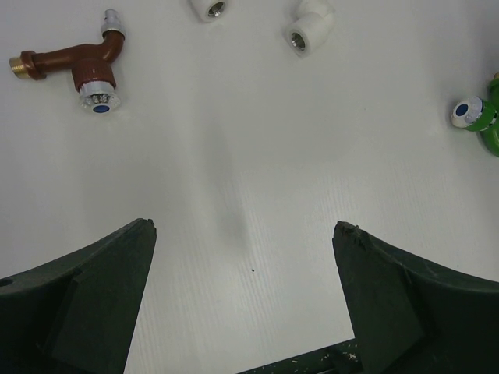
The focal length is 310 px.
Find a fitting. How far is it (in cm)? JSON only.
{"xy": [307, 34], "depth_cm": 32.0}
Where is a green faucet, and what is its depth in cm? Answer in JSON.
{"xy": [475, 114], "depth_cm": 35.3}
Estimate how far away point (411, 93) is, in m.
0.373
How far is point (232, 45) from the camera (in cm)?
34.2
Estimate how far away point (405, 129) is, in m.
0.369
